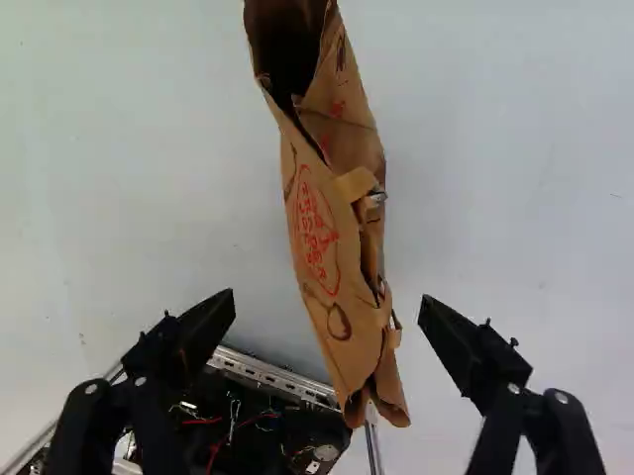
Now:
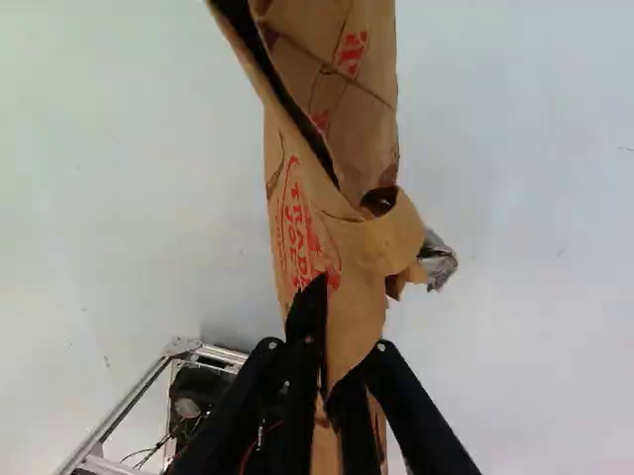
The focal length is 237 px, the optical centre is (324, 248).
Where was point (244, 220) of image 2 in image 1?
[242, 213]
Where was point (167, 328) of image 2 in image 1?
[150, 311]
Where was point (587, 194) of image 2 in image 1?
[574, 232]
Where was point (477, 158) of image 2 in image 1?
[477, 184]
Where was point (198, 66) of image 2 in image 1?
[216, 54]
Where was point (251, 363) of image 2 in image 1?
on the gripper
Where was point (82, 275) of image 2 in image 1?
[68, 248]
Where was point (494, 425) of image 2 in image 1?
[459, 439]
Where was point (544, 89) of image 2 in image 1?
[547, 127]
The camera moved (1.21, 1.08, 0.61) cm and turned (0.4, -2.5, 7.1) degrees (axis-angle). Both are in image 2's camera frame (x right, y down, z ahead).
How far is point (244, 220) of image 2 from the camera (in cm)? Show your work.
In image 1: (242, 213)
Lens distortion: small
With the camera's turn undone = (242, 213) rotated by (-0.4, 2.5, -7.1) degrees = (250, 225)
Shift in x = 250 - 244 = 6 px, too small to triangulate
Depth by eye ~ 52.2 cm
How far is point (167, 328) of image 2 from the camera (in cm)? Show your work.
In image 1: (150, 311)
Lens distortion: small
With the camera's turn undone = (150, 311) rotated by (-0.4, 2.5, -7.1) degrees = (174, 331)
Shift in x = 174 - 167 = 7 px, too small to triangulate
Depth by eye ~ 61.4 cm
